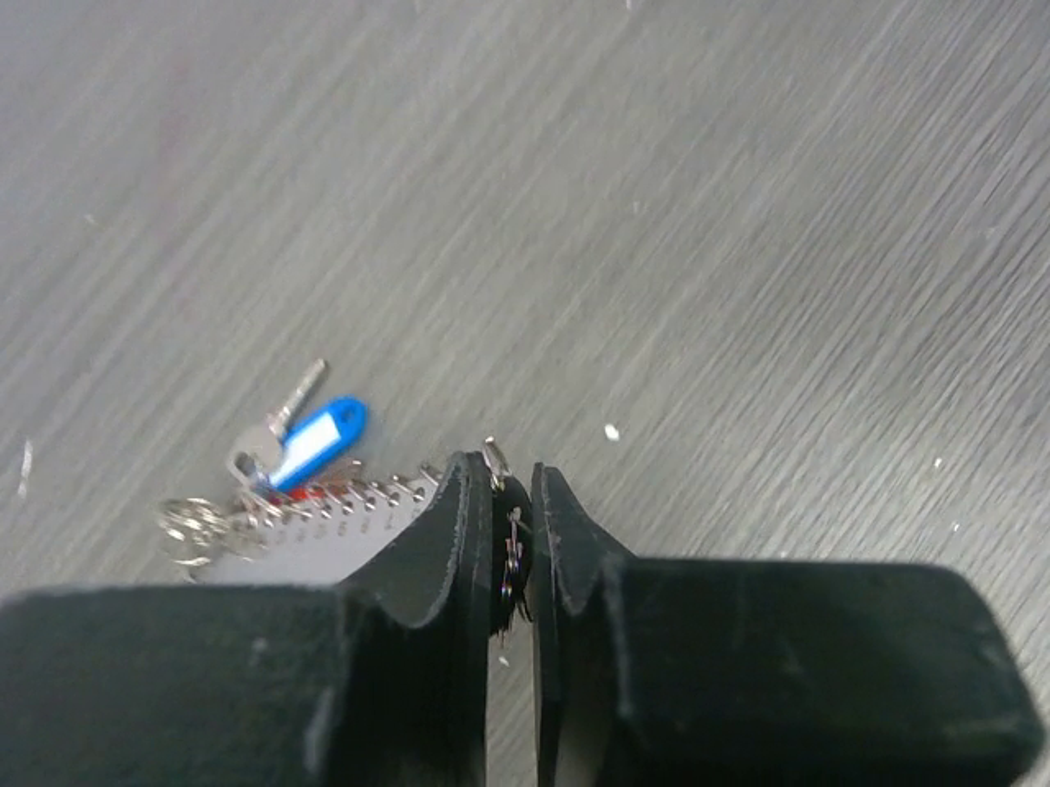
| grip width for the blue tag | 0.7 inches. |
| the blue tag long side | 1.8 inches. |
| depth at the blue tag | 8.8 inches. |
